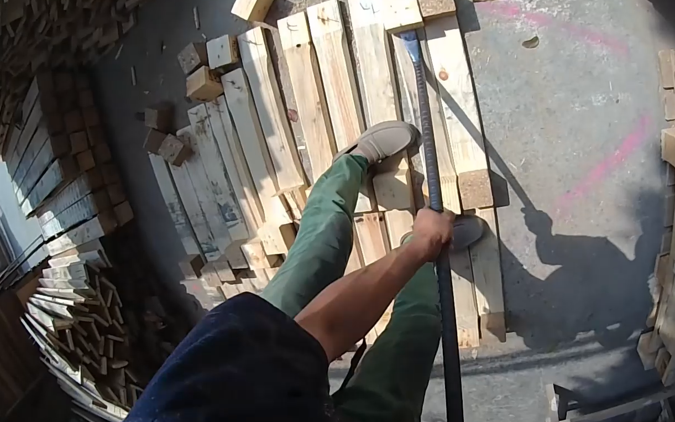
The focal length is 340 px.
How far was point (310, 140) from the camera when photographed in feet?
3.587

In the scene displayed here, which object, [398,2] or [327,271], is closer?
[327,271]

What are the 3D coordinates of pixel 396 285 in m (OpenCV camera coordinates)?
(0.083, 0.108, 0.477)

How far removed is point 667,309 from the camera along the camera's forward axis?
2.379 feet

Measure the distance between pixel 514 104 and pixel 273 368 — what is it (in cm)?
94.7

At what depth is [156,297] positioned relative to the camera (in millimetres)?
1641

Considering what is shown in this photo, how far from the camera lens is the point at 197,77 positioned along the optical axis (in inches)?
41.53

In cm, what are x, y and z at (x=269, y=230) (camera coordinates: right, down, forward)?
(-24.8, 6.9, 121.6)

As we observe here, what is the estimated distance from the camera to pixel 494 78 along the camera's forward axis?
2.797ft

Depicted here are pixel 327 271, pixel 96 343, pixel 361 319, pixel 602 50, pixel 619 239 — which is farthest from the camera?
pixel 96 343

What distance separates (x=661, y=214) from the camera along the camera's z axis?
2.566 feet

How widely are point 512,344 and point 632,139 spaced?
0.940m

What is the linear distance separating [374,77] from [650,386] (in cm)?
207.2

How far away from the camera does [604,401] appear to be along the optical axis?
1.283m

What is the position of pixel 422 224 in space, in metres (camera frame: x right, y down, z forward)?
(0.142, 0.023, 0.557)

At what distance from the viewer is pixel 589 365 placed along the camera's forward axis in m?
1.174

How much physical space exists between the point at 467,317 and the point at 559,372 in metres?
0.688

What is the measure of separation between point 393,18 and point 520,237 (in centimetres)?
78.8

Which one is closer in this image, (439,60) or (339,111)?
(439,60)

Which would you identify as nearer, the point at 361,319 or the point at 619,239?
the point at 361,319

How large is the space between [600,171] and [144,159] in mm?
1841

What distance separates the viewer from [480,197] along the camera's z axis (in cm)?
89.8

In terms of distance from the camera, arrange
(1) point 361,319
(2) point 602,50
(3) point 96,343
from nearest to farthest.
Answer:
(1) point 361,319, (2) point 602,50, (3) point 96,343
